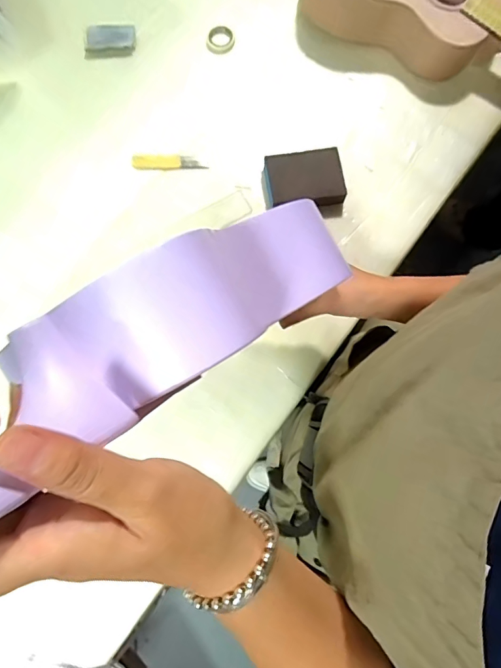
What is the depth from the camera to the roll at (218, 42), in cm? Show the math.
Opposite edges: (220, 25), (220, 54)
Physical size parallel to the image plane ~ 4.2 cm
Apparent size = 54 - 25 = 29 px
Focal length ~ 420 px
Depth = focal length * physical size / apparent size = 420 * 4.2 / 29 = 60.8 cm
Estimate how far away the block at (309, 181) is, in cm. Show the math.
Opposite edges: (262, 178), (344, 178)
Physical size parallel to the image plane ~ 10.7 cm
Apparent size = 344 - 262 = 82 px
Depth = focal length * physical size / apparent size = 420 * 10.7 / 82 = 54.8 cm
